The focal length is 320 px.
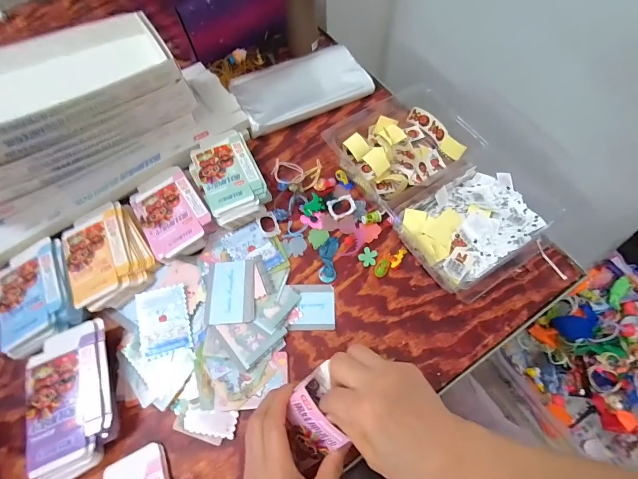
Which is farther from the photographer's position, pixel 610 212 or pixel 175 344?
pixel 610 212

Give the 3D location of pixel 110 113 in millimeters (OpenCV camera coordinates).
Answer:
(-290, -175, 447)

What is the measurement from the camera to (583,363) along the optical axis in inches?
25.68

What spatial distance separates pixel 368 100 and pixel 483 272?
381 millimetres

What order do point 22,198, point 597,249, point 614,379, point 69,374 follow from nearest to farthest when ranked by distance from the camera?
1. point 69,374
2. point 22,198
3. point 614,379
4. point 597,249

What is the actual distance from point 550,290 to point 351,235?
0.938 feet

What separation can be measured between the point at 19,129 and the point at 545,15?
959 mm

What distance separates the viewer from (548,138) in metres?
0.804

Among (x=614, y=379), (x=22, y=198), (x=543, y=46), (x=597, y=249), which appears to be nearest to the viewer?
(x=22, y=198)

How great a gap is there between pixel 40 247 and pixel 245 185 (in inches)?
12.19

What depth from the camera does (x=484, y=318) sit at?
1.426 feet

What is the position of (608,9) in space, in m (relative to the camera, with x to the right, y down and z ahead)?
(0.511, -0.405, 0.567)

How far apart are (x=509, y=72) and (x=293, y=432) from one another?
3.079 ft

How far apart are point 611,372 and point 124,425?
85.9 cm

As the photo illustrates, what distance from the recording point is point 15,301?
0.438m

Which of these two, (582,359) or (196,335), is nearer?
(196,335)

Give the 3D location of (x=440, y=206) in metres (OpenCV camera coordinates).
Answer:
(0.179, -0.049, 0.475)

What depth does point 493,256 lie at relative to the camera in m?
0.438

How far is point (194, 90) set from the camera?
0.589 m

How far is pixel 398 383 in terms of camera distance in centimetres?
26.5

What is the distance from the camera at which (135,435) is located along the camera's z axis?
0.396m

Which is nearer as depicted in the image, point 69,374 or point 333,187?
point 69,374

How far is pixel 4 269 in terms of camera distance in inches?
18.46
